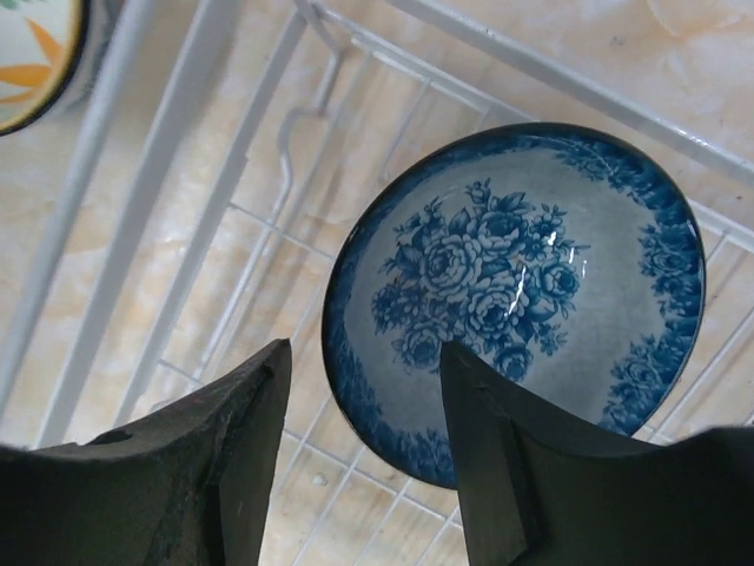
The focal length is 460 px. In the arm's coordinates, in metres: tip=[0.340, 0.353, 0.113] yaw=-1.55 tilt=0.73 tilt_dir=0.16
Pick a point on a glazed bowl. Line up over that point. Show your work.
Glazed bowl: pixel (53, 40)
Where the gripper would land: (390, 298)
Gap right in the image: about -0.160 m
Gap up in the image: about 0.124 m
Image right, in the arm's axes = (cos(yaw), sin(yaw)) = (cos(-1.55), sin(-1.55)) = (0.021, -1.000)
Image up, in the arm's axes = (-sin(yaw), cos(yaw)) = (1.000, 0.021)
Move = gap right * image right + gap up * image up = -0.160 * (0.021, -1.000) + 0.124 * (1.000, 0.021) = (0.121, 0.163) m
Goal = tip + move = (0.340, 0.353) + (0.121, 0.163) = (0.461, 0.516) m
Distance to move = sqrt(0.121^2 + 0.163^2) = 0.203 m
Lined up before the move (within 0.02 m)? 0.203 >= 0.02, so no
